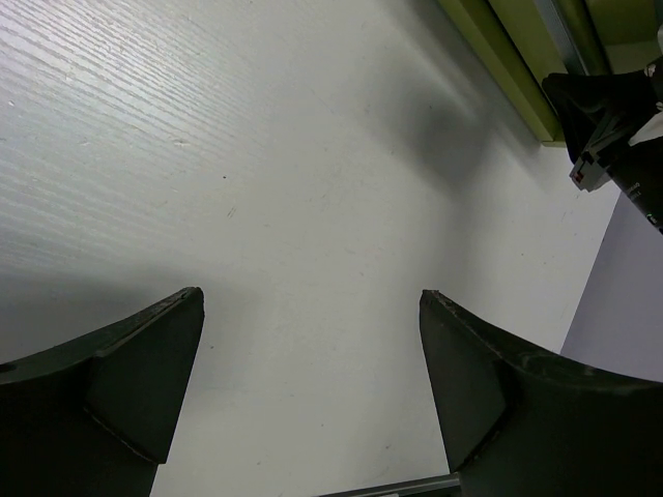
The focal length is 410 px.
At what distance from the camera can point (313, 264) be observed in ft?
0.941

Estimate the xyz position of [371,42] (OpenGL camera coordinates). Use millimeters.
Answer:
(32, 141, -272)

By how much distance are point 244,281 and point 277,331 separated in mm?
48

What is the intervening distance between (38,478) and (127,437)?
0.026 m

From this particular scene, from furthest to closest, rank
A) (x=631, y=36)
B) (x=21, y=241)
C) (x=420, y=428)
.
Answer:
(x=420, y=428) > (x=631, y=36) > (x=21, y=241)

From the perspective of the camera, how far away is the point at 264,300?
268 mm

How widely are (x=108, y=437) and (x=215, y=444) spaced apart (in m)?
0.208

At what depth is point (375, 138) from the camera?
295 millimetres

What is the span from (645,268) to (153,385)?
2.600 feet

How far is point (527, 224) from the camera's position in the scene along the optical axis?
47.9 cm

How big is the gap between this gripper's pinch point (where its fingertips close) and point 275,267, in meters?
0.121

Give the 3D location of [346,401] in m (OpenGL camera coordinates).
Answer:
(0.019, -0.127, -0.346)

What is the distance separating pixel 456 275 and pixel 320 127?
8.79 inches

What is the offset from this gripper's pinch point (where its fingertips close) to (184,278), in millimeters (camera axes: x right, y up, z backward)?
(-73, 2, -81)

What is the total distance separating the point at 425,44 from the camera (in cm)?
30.4

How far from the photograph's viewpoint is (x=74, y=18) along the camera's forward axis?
0.171 meters

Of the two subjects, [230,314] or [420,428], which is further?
[420,428]

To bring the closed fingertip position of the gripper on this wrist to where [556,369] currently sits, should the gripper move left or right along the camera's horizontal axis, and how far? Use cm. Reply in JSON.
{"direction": "right", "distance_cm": 4.9}

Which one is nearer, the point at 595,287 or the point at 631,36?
the point at 631,36

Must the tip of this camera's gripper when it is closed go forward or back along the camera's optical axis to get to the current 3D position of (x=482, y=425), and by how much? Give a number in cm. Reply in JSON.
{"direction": "back", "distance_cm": 6.0}

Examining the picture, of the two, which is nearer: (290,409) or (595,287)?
(290,409)

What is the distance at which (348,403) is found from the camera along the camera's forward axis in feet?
1.146

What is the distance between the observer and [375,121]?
291mm

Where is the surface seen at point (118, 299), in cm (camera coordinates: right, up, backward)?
(-10.7, -2.5, -21.0)

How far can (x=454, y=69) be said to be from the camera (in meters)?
0.332

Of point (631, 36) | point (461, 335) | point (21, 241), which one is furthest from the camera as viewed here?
point (631, 36)

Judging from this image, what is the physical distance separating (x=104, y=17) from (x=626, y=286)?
79.3cm
